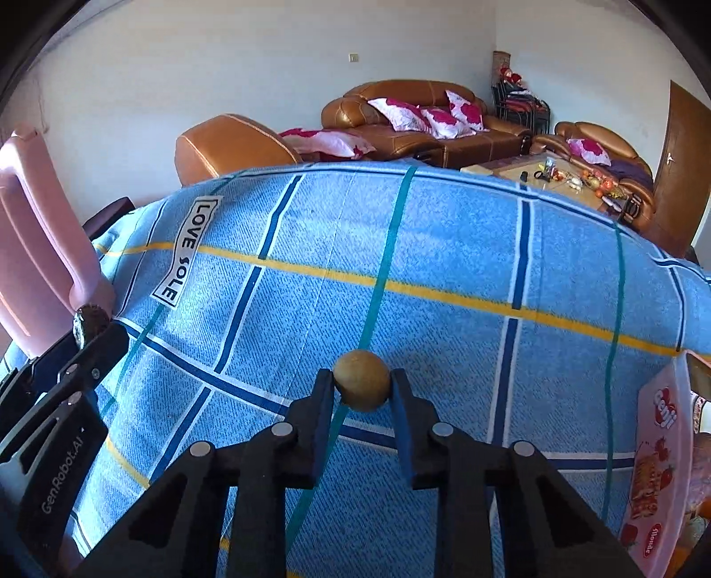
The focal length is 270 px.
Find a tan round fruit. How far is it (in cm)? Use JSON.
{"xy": [361, 376], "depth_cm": 10.6}
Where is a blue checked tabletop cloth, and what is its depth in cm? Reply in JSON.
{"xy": [522, 311], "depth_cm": 13.1}
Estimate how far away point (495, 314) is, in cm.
13.4
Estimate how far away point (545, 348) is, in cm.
12.5
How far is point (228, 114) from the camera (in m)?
0.822
